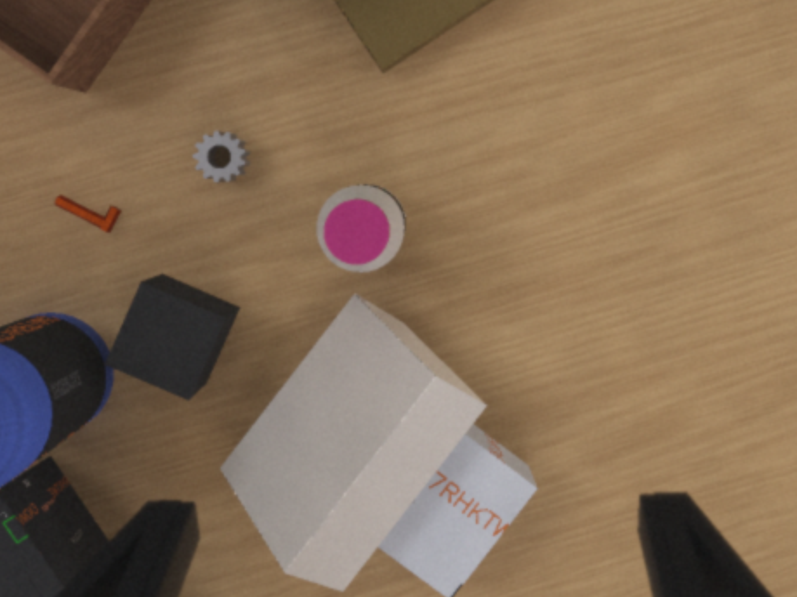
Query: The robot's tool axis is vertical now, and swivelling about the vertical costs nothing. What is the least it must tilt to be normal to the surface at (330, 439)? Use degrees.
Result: 51 degrees
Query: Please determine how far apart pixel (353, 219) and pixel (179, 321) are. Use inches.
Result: 5 inches
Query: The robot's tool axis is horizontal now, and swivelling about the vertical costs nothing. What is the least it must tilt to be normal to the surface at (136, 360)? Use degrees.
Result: 90 degrees
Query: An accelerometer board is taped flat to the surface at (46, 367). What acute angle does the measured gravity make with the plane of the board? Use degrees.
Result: 0 degrees
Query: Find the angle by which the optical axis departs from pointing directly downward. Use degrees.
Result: 7 degrees
